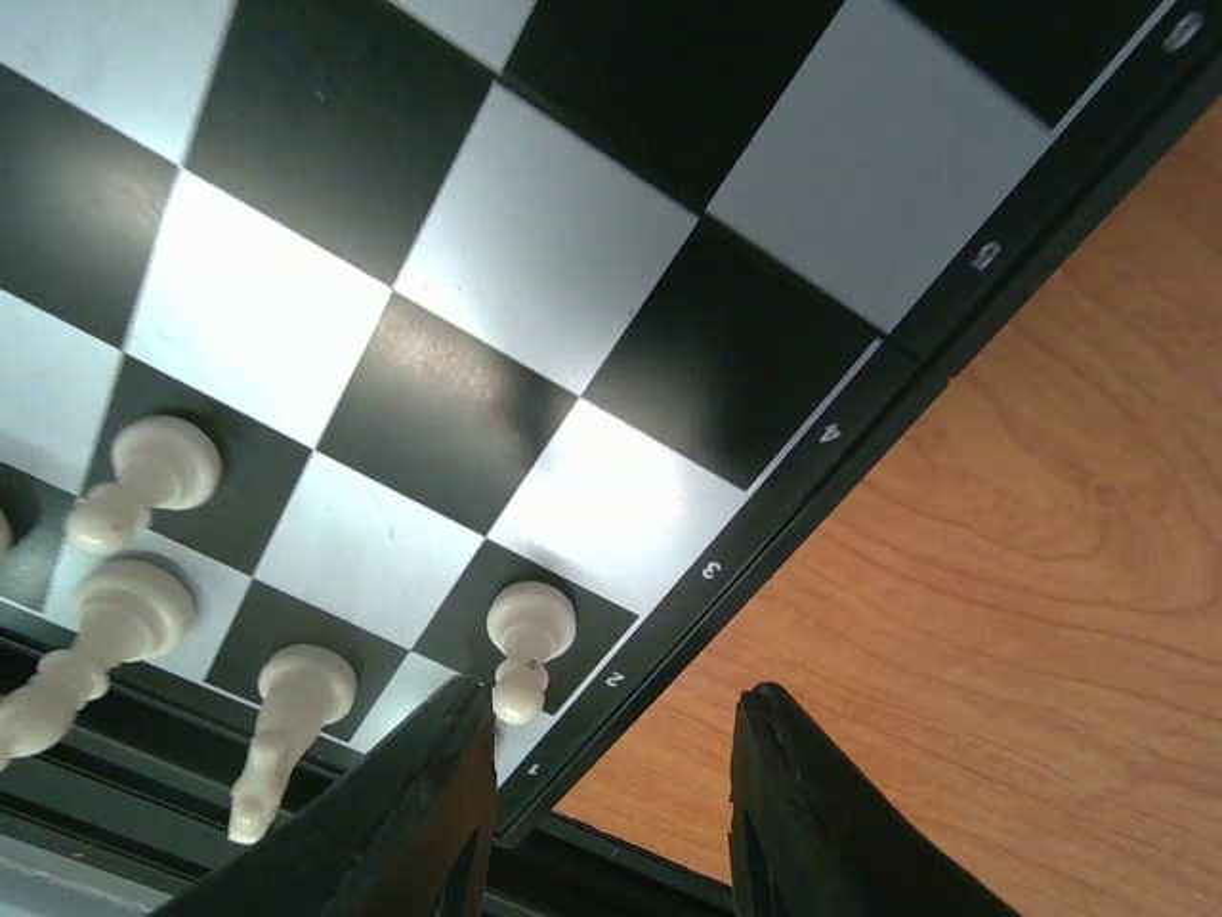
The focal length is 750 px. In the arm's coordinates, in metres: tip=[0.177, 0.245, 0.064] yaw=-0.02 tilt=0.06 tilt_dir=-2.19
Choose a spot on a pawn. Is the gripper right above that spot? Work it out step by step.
Pawn: pixel (526, 640)
Where the gripper would land: (629, 548)
Offset right in the image ≈ -0.017 m
Offset up in the image ≈ -0.013 m
Image right, in the arm's axes = (cos(yaw), sin(yaw)) = (cos(-0.02), sin(-0.02)) = (1.000, -0.020)
Image up, in the arm's axes = (-sin(yaw), cos(yaw)) = (0.020, 1.000)
Move = offset right × image right + offset up × image up = -0.017 × (1.000, -0.020) + (-0.013) × (0.020, 1.000) = (-0.017, -0.013) m
Target = tip + move = (0.177, 0.245) + (-0.017, -0.013) = (0.160, 0.232) m
Length of the move = √((-0.017)² + (-0.013)²) = 0.021 m
Lined up (within 0.02 m)? 0.021 ≥ 0.02, so no
